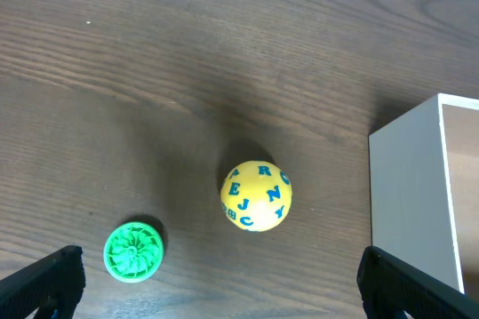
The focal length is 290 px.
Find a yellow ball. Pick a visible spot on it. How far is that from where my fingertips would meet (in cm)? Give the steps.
Where the fingertips would meet: at (213, 262), depth ≈ 9.5 cm
Yellow ball: at (257, 187), depth ≈ 24.3 cm
Ahead = object depth - fingertip depth = 24.3 - 9.5 = 14.8 cm
Right of the fingertips ≈ 3.5 cm
Down from the fingertips ≈ -1.2 cm
Straight-line distance = √(ahead² + right² + down²) = √(14.8² + 3.5² + (-1.2)²) = 15.3 cm
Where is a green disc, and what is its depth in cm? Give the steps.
Pixel: (132, 254)
Opposite edges: (103, 252), (163, 252)
Apparent span = 163 - 103 = 60 px
Physical span ≈ 5.2 cm
Depth = focal length × physical span / apparent span = 290 × 5.2 / 60 = 25.1 cm
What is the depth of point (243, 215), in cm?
24.7
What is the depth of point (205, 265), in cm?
28.2
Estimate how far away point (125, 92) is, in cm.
32.6
